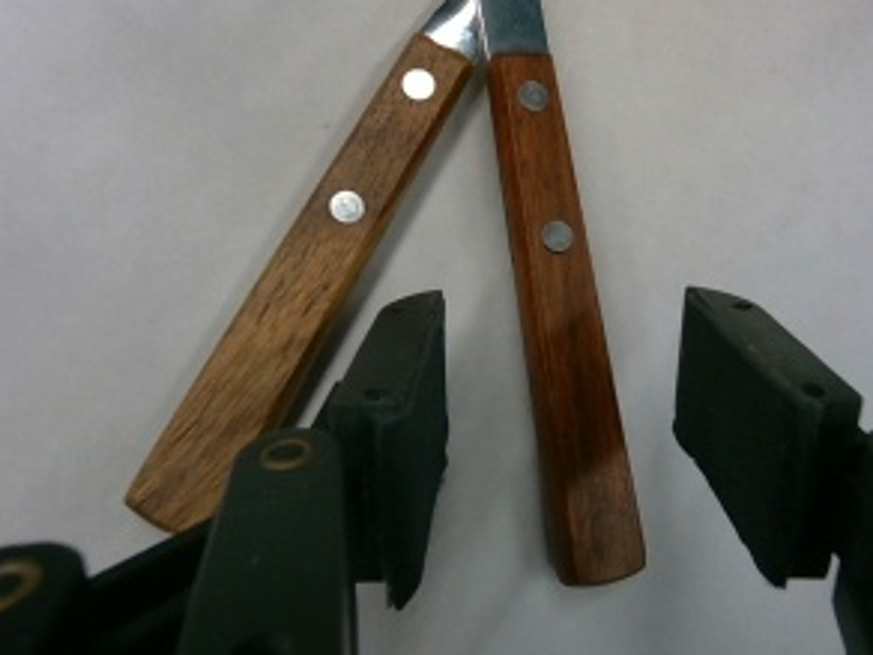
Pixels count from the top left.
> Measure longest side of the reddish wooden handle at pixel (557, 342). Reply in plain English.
I make the reddish wooden handle at pixel (557, 342) about 97 millimeters.
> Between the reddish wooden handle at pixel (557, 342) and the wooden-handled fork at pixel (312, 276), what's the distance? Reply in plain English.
Somewhere around 45 millimeters.
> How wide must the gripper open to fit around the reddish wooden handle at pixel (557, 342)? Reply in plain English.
roughly 15 millimeters
